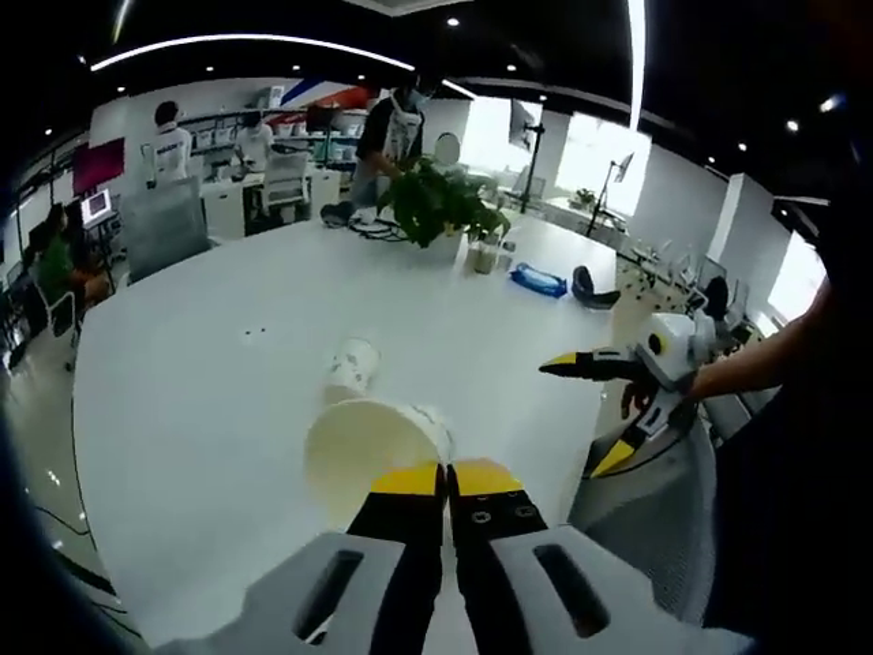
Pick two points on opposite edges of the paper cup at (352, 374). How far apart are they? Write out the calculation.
Real size ≈ 5.8 cm
Edges: (331, 366), (369, 382)
Size in the image = √((369 - 331)² + (382 - 366)²) = 41 px
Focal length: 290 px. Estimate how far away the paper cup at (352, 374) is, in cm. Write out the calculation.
Distance = focal length · real size / size in the image = 290 · 5.8 / 41 = 41.0 cm
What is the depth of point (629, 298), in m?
3.200
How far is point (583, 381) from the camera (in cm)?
51.7
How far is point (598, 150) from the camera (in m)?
4.123
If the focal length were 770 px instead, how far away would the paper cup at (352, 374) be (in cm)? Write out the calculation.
Distance = focal length · real size / size in the image = 770 · 5.8 / 41 = 108.9 cm
